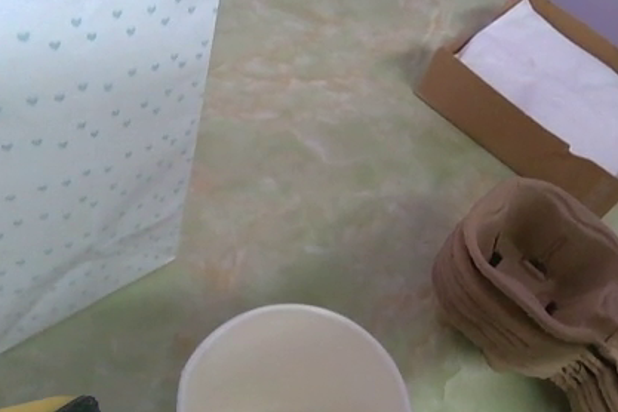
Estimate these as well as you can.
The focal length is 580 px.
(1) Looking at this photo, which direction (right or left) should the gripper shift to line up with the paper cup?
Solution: left
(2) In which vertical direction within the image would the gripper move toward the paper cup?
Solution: down
